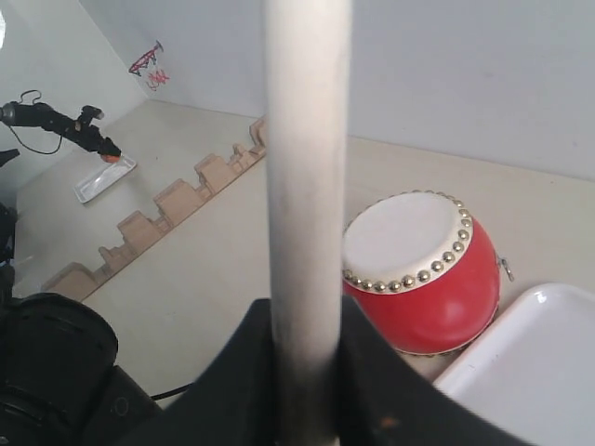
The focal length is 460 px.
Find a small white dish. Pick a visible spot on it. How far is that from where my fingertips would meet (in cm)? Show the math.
Where the fingertips would meet: at (302, 333), depth ≈ 12.0 cm
Small white dish: at (101, 177), depth ≈ 134.1 cm
Ahead = object depth - fingertip depth = 134.1 - 12.0 = 122.1 cm
Right of the fingertips ≈ -56.8 cm
Down from the fingertips ≈ -11.6 cm
Total distance = √(ahead² + right² + down²) = √(122.1² + (-56.8)² + (-11.6)²) = 135.2 cm
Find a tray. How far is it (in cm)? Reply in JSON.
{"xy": [530, 372], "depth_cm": 36.1}
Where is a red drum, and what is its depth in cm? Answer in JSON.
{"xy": [417, 268], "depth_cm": 35.5}
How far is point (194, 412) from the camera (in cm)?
7.0
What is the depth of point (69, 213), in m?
1.243
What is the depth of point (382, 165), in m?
0.689
